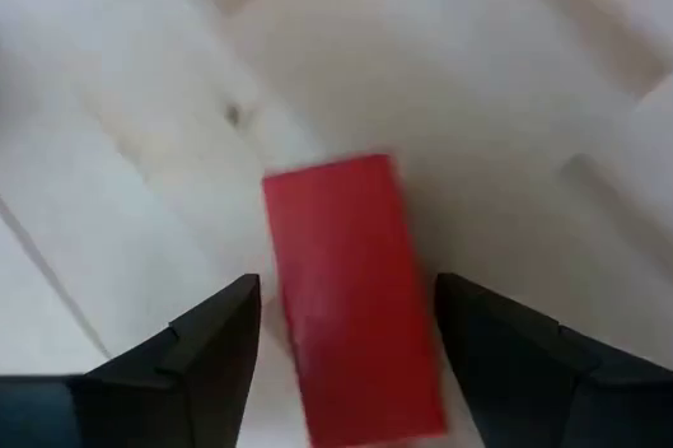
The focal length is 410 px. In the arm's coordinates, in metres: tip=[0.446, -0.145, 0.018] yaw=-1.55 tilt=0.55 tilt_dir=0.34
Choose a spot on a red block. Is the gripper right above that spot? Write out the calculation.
Red block: at (351, 295)
Spot straight below the gripper: (347, 294)
Offset right in the image ≈ 0.004 m
Offset up in the image ≈ 0.000 m
Image right, in the arm's axes = (cos(yaw), sin(yaw)) = (cos(-1.55), sin(-1.55)) = (0.021, -1.000)
Image up, in the arm's axes = (-sin(yaw), cos(yaw)) = (1.000, 0.021)
Move = offset right × image right + offset up × image up = 0.004 × (0.021, -1.000) + 0.000 × (1.000, 0.021) = (0.000, -0.004) m
Target = tip + move = (0.446, -0.145) + (0.000, -0.004) = (0.446, -0.149) m
Distance to move = √(0.000² + (-0.004)²) = 0.004 m
Lined up (within 0.02 m)? 0.004 < 0.02, so yes
